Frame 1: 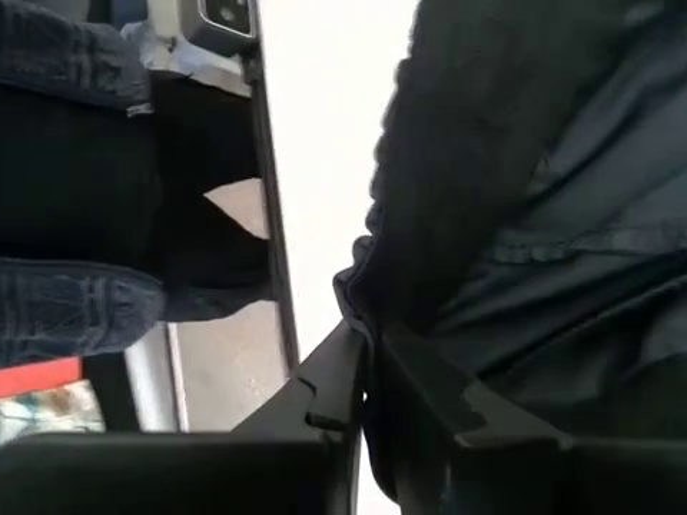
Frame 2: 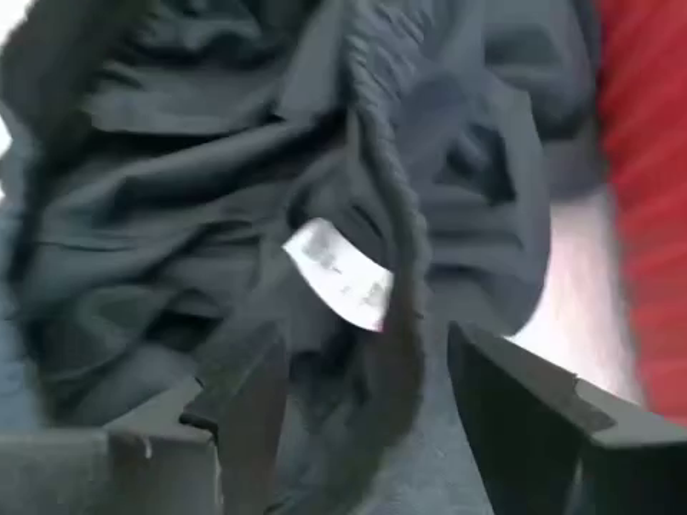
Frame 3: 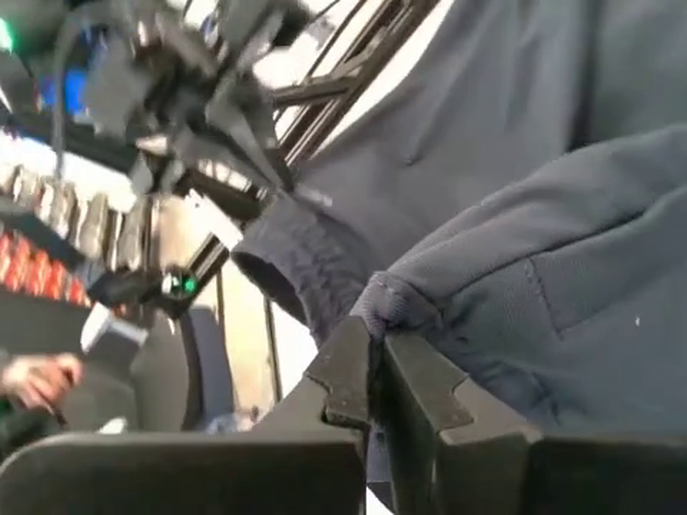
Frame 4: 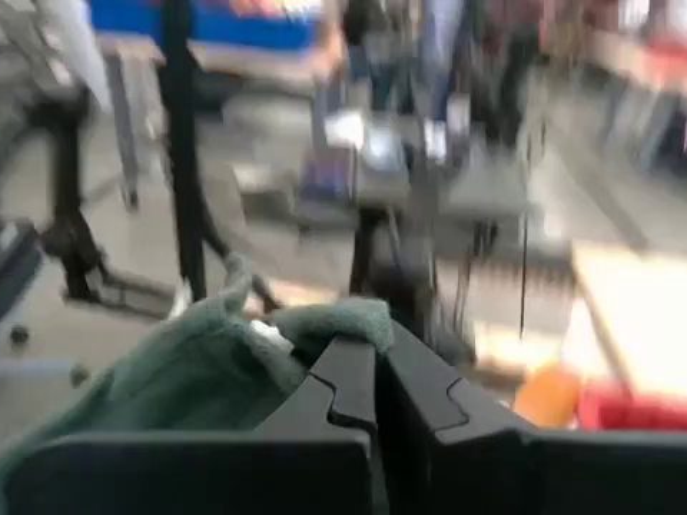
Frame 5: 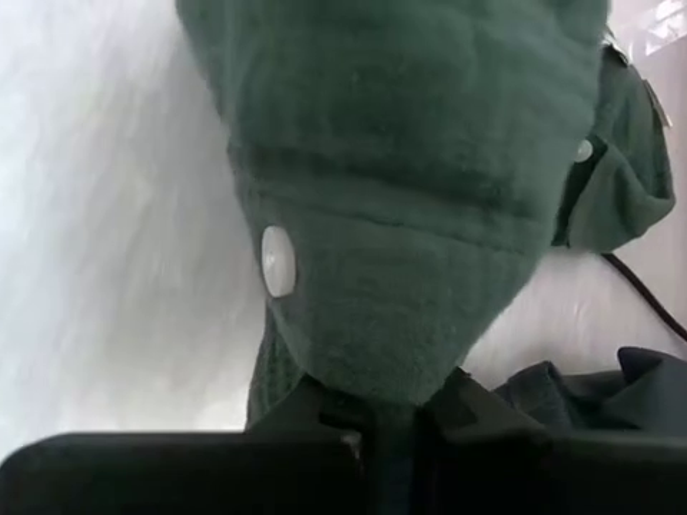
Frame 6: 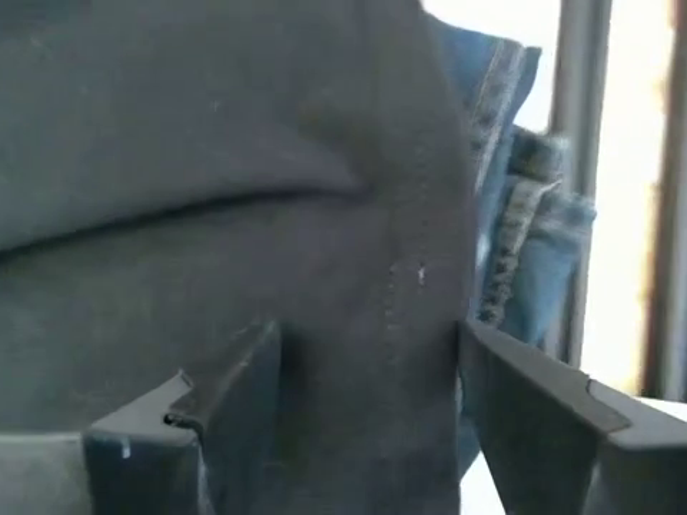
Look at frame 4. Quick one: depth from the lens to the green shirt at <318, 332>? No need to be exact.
4 inches
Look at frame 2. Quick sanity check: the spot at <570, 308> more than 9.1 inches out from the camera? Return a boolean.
true
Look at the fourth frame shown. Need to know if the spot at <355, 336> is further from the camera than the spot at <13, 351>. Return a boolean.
false
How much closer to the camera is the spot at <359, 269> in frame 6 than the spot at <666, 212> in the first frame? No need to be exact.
1 inch
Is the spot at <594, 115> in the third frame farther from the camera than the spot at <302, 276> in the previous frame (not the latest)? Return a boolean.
true
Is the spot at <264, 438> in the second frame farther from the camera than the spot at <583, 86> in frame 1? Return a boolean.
false
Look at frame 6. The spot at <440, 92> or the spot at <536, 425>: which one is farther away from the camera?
the spot at <440, 92>
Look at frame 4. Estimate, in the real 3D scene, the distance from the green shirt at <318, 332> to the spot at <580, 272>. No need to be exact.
48 inches
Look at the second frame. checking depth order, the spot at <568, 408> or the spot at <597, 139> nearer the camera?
the spot at <568, 408>
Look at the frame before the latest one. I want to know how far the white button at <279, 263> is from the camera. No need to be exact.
3 inches
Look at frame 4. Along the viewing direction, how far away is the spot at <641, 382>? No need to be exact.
34 inches
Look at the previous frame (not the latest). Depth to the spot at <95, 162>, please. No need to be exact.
8 inches
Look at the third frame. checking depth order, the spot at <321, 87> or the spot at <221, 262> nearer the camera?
the spot at <321, 87>
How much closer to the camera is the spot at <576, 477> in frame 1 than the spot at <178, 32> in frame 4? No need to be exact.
24 inches
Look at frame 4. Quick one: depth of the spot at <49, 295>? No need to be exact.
85 inches
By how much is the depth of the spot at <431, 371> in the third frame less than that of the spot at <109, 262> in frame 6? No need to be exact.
2 inches
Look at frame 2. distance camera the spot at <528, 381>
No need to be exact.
3 inches
